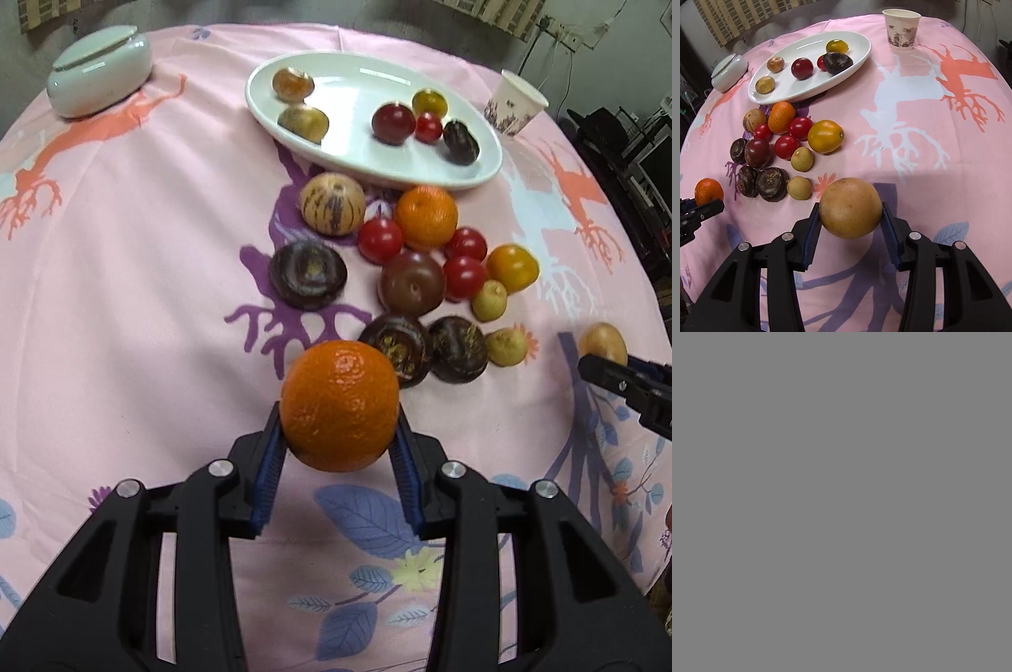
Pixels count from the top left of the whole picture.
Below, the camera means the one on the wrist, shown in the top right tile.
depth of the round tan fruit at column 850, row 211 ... 9.6 centimetres.
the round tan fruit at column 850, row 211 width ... 4.4 centimetres.
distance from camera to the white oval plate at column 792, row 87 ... 24.1 centimetres.
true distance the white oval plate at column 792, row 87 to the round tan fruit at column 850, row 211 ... 24.7 centimetres.
